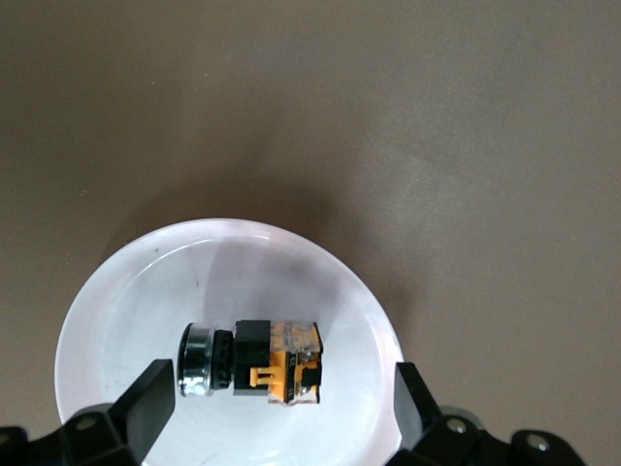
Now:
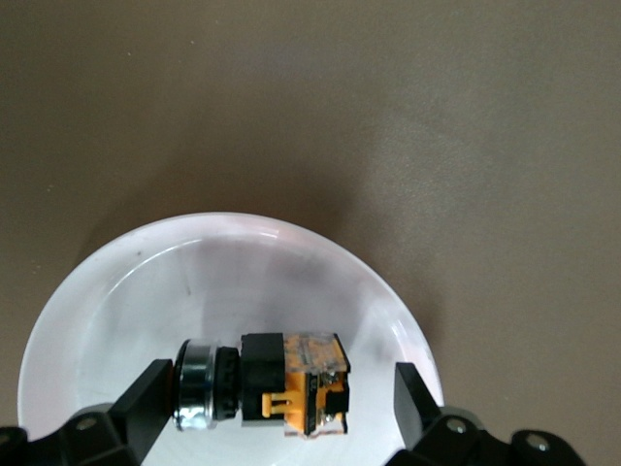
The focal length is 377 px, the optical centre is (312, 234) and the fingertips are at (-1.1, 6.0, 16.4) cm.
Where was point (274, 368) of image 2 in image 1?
[261, 348]
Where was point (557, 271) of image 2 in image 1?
[510, 274]
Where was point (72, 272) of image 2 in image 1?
[101, 265]
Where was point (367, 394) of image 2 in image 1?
[339, 372]
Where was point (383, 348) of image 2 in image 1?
[357, 333]
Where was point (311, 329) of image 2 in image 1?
[296, 318]
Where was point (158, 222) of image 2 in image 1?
[173, 225]
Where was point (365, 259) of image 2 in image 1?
[344, 259]
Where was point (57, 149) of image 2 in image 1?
[90, 160]
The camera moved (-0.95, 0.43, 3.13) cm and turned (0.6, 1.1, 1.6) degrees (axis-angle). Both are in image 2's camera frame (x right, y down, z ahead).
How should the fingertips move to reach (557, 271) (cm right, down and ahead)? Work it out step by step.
In image 1: (510, 274)
Lens distortion: small
Without the rotation = (510, 274) rotated by (-0.6, -1.1, -1.6) degrees = (502, 272)
Shift in x = 502 - 557 = -55 px
Pixels from centre = 502 - 312 = 190 px
Depth = (focal length * move right - pixels from centre * move ahead) / shift = (377 * (-0.95) - 190 * 3.13) / (-55) = (-358.15 - 594.7) / (-55) = -952.85 / (-55) = 17.3 cm
Right of the camera ~ 11.4 cm
Down from the camera ~ 1.7 cm
From the fingertips = (right, down, depth) - fingertips = (11.4, 1.7, 17.3) - (-1.1, 6.0, 16.4) = (12.5, -4.3, 0.9) cm
If I closed now, would that point be between the fingertips? no
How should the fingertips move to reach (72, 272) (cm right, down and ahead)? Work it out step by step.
In image 1: (101, 265)
Lens distortion: small
Without the rotation = (101, 265) rotated by (-0.6, -1.1, -1.6) degrees = (92, 275)
Shift in x = 92 - 72 = 20 px
Pixels from centre = 92 - 312 = -220 px
Depth = (focal length * move right - pixels from centre * move ahead) / shift = (377 * (-0.95) - (-220) * 3.13) / 20 = (-358.15 - (-688.6)) / 20 = 330.45 / 20 = 16.5 cm
Right of the camera = (x - centre x) * depth / focal length = (72 - 312) * 16.5 / 377 = -10.5 cm
Down from the camera = (y - centre y) * depth / focal length = (272 - 234) * 16.5 / 377 = 1.7 cm
From the fingertips = (right, down, depth) - fingertips = (-10.5, 1.7, 16.5) - (-1.1, 6.0, 16.4) = (-9.4, -4.3, 0.1) cm
If I closed now, would that point be between the fingertips? no
